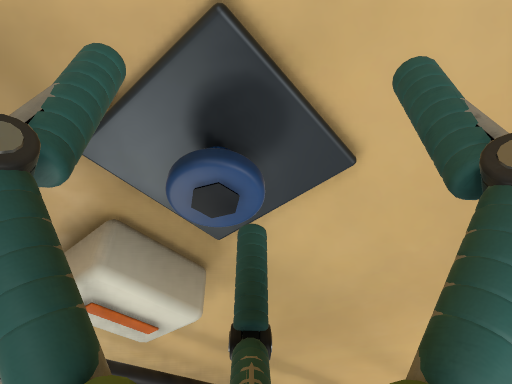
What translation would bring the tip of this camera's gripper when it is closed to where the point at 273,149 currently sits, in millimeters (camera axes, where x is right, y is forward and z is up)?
(10, 82, 7)

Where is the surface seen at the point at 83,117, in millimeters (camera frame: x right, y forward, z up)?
(-41, 84, 18)

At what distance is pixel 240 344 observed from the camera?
132 millimetres

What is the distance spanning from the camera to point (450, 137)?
0.267ft

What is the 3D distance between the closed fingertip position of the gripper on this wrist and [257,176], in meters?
0.055

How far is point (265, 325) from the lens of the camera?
13.6 centimetres

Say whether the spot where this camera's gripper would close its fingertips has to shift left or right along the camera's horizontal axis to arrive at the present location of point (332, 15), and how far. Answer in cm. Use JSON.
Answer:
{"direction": "right", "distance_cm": 3.5}

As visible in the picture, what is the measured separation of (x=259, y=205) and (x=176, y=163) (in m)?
0.050

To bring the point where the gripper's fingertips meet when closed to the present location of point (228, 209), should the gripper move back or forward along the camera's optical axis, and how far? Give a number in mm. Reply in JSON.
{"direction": "forward", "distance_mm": 64}

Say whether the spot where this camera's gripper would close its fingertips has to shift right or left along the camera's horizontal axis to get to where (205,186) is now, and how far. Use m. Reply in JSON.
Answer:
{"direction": "left", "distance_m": 0.026}

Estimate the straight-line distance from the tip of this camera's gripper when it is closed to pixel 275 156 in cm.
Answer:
8.6

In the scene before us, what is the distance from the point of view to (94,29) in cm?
16.7

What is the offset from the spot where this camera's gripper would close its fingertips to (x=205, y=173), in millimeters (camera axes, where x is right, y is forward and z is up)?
(-26, 48, -9)

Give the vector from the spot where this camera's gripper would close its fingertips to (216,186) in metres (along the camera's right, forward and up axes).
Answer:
(-0.021, 0.052, -0.015)

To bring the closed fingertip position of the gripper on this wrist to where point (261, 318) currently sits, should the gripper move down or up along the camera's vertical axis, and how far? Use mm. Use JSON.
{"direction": "down", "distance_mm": 67}

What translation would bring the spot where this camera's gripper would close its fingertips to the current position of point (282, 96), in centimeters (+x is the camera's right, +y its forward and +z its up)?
(1.3, 5.6, 3.2)

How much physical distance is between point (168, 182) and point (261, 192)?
4.9 cm

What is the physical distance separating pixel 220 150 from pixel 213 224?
50mm

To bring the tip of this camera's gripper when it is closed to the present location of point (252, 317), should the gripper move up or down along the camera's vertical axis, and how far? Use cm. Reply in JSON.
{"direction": "down", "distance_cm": 6.6}

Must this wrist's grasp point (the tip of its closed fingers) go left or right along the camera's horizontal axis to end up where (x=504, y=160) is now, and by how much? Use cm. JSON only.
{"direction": "right", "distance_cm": 4.8}
